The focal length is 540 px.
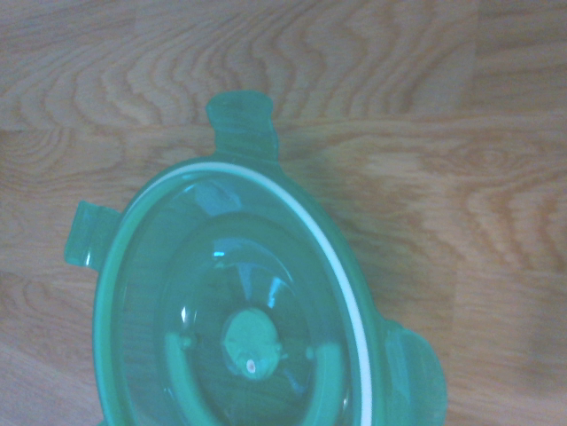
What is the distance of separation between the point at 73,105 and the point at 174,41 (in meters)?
0.10

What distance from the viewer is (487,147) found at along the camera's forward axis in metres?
0.19

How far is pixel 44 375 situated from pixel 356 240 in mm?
264

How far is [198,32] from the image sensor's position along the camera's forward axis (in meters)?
0.29

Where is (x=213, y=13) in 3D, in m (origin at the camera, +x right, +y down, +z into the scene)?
(-0.037, -0.101, 0.282)

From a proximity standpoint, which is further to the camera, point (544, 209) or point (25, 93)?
point (25, 93)

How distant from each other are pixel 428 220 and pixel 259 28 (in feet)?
0.42

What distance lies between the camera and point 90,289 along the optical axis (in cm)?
34.2

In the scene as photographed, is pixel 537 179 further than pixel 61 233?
No

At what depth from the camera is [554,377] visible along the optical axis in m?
0.18

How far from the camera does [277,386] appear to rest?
9.09 inches

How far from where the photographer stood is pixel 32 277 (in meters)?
0.39

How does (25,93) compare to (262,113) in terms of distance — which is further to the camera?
(25,93)

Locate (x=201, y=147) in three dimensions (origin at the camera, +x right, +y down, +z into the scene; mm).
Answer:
(-44, -32, 284)

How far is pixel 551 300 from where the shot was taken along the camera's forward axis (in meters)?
0.18

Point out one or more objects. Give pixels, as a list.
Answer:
- lid (240,320)

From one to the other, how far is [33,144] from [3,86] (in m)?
0.07

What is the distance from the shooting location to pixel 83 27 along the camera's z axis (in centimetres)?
35.6
